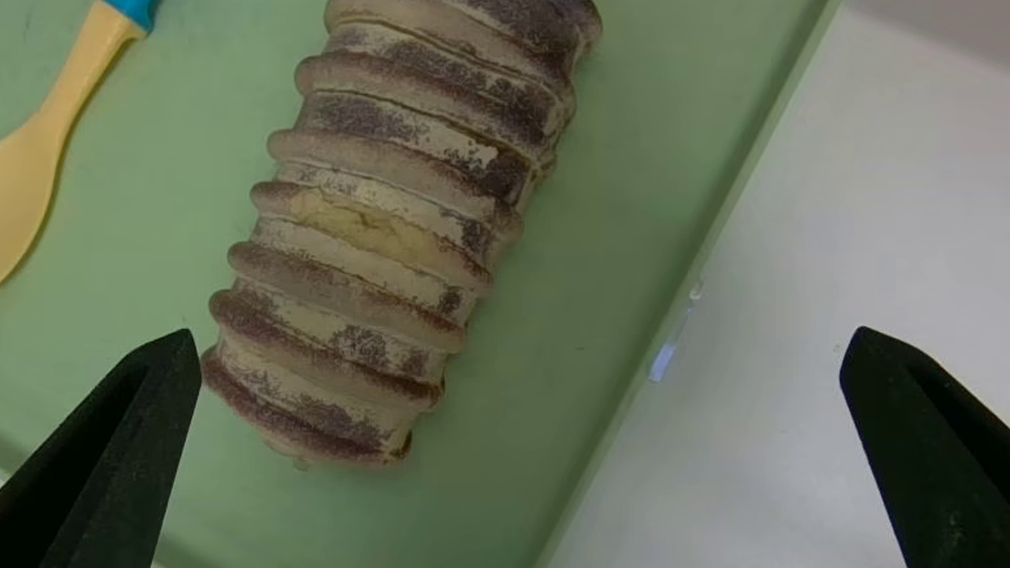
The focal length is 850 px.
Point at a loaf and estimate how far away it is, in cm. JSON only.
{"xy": [399, 207], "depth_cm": 19.9}
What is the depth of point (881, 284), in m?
0.222
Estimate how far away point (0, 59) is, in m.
0.265
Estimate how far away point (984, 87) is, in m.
0.223
